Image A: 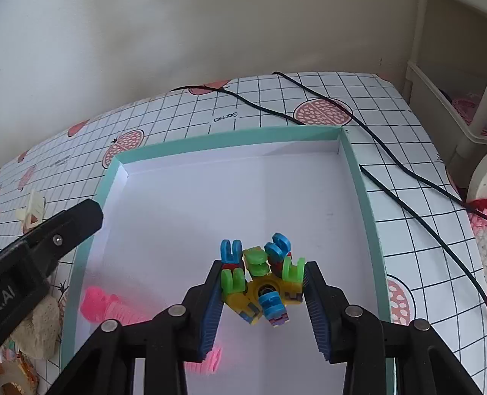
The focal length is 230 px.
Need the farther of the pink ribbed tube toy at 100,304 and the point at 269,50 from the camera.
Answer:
The point at 269,50.
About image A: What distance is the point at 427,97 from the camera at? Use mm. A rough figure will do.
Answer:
Approximately 259 millimeters.
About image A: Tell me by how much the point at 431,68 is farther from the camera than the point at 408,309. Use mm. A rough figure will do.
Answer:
Approximately 152 millimeters.
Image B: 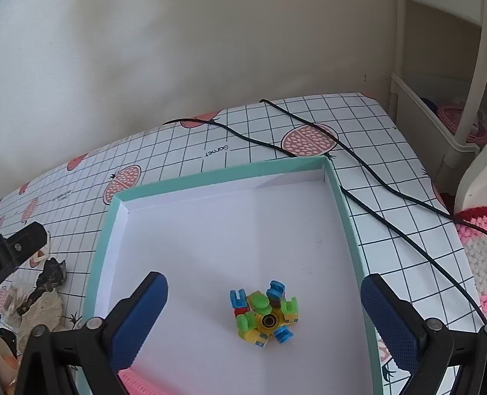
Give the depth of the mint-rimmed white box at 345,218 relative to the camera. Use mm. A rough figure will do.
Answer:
Approximately 163 millimeters.
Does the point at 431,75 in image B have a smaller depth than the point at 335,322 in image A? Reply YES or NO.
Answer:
NO.
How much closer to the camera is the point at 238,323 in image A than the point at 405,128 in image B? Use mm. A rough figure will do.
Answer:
196 millimeters.
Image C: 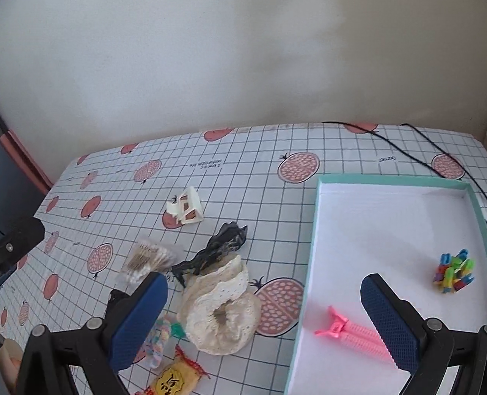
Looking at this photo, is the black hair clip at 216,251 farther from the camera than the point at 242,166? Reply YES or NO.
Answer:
NO.
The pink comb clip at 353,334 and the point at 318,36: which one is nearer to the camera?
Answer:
The pink comb clip at 353,334.
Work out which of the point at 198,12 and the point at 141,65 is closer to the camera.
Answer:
The point at 198,12.
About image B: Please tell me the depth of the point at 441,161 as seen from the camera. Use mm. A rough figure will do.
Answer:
Approximately 232 millimeters.
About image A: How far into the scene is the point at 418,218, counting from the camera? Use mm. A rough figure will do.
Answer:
Approximately 147 millimeters.
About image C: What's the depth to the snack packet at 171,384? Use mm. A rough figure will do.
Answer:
Approximately 175 millimeters.
